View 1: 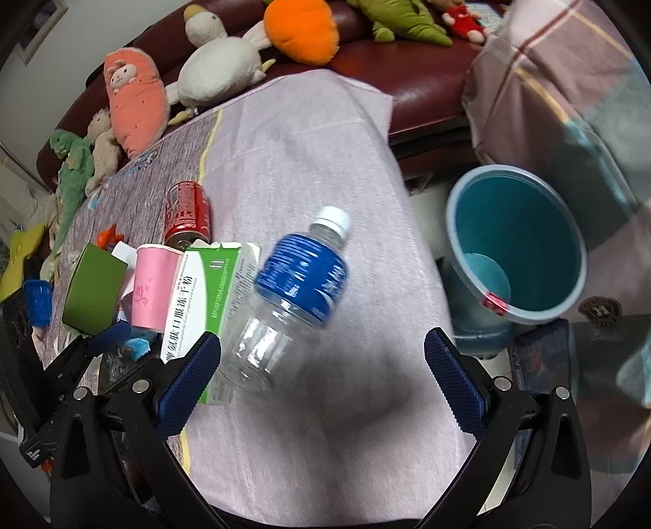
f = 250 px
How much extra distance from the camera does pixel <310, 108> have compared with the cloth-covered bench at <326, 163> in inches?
My estimate is 3 in.
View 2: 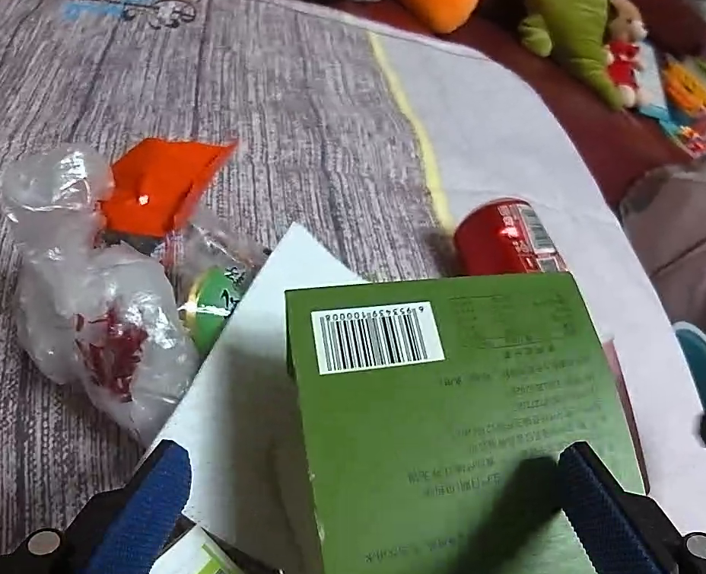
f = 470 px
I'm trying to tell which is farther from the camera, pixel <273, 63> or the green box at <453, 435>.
Farther: pixel <273, 63>
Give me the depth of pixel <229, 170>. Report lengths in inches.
It's roughly 10 in from the lens.
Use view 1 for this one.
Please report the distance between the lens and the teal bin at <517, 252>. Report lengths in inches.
It's roughly 15 in from the lens.
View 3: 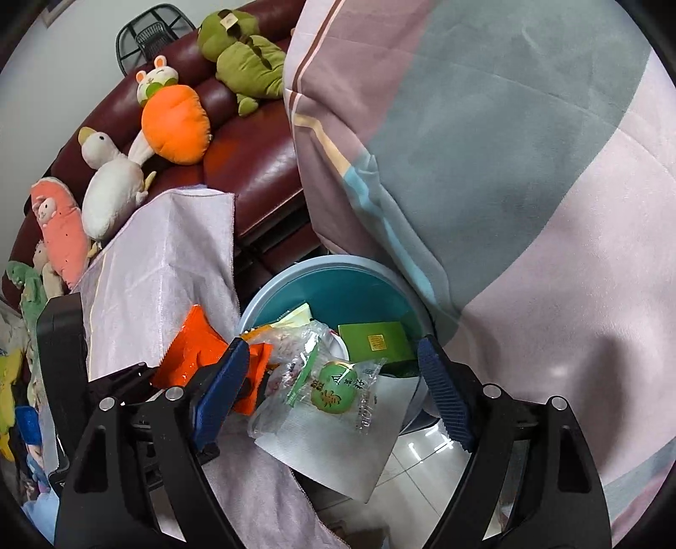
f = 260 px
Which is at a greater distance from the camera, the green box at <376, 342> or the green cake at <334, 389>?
I think the green box.
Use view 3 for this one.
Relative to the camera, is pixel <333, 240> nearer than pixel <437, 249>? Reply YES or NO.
NO
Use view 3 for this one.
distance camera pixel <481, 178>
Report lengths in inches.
Approximately 4 in.
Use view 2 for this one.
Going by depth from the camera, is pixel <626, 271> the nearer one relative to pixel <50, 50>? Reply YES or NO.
NO
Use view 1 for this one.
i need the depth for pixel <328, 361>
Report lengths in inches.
I'd estimate 8 in.
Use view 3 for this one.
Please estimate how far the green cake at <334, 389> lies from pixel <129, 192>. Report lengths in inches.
Estimated: 31 in.
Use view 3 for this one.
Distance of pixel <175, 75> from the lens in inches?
I'd estimate 24 in.
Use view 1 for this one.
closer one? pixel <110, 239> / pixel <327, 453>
Should be pixel <327, 453>.
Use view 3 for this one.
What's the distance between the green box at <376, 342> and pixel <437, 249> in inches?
About 9 in apart.
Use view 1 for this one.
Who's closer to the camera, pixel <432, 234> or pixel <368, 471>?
That's pixel <368, 471>.
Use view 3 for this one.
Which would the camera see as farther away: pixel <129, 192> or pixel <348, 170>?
Pixel <129, 192> is the farther one.
